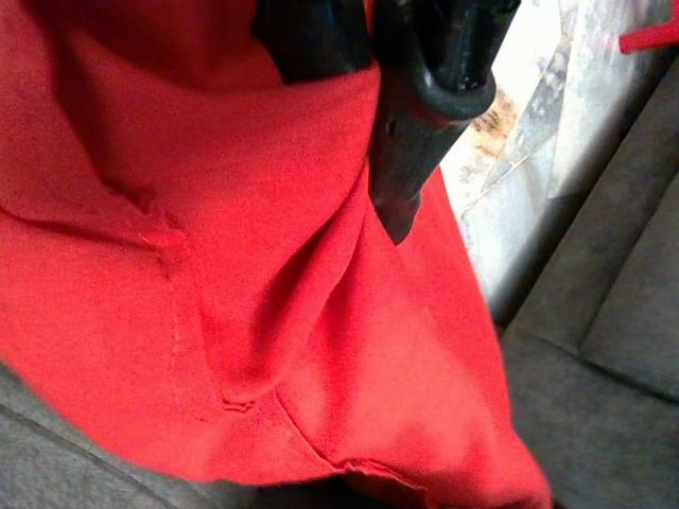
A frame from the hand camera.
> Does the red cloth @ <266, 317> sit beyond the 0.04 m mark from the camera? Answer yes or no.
Yes.
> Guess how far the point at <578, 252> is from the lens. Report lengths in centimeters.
83 cm.
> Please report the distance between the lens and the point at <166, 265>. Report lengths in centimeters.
6 cm.
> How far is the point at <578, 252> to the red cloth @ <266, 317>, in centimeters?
90 cm.
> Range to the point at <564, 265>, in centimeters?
83 cm.
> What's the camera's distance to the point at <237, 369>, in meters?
0.07 m.
